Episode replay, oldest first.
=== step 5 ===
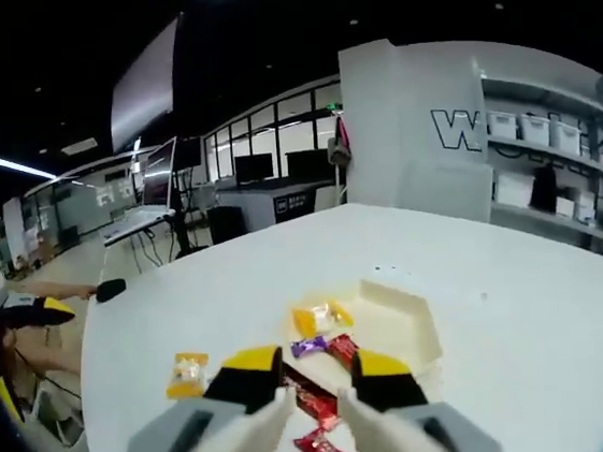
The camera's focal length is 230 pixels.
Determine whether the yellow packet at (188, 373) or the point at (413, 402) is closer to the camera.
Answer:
The point at (413, 402).
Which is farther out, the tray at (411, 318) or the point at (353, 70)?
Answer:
The point at (353, 70).
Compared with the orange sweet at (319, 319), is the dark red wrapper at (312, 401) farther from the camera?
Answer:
No.
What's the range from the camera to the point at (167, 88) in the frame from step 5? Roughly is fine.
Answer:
0.45 m.
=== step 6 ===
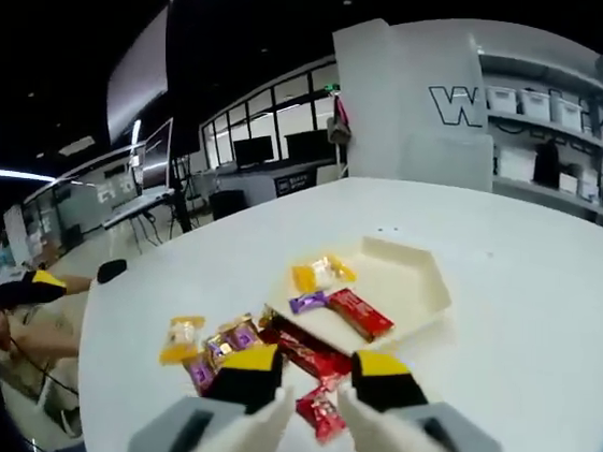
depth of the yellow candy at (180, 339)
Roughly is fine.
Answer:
0.20 m.
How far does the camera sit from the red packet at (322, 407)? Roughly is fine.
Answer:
0.12 m.
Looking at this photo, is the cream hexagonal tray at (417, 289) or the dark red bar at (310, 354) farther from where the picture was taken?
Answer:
The cream hexagonal tray.
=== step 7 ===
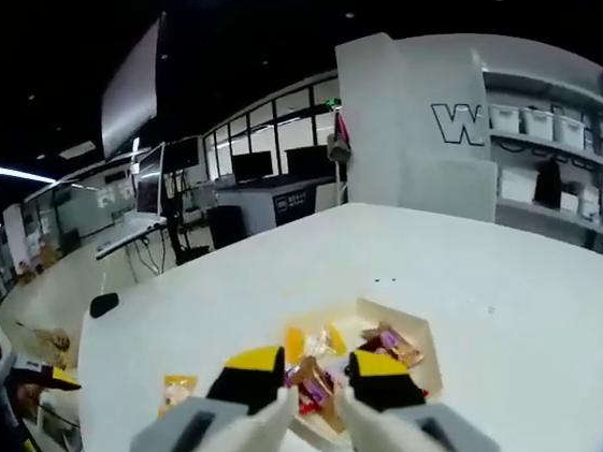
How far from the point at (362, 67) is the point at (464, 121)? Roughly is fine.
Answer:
1.28 m.
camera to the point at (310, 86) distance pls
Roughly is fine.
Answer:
3.31 m.
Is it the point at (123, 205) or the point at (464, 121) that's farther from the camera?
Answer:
The point at (123, 205).
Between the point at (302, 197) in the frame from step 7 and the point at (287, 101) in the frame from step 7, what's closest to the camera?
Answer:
The point at (302, 197) in the frame from step 7.
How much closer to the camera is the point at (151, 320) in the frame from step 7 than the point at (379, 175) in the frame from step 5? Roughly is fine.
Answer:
2.04 m.
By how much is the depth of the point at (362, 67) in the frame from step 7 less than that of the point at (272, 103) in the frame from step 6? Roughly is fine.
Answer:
1.92 m.
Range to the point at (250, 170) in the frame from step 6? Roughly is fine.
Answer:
2.54 m.
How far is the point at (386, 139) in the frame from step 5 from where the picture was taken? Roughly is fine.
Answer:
2.23 m.
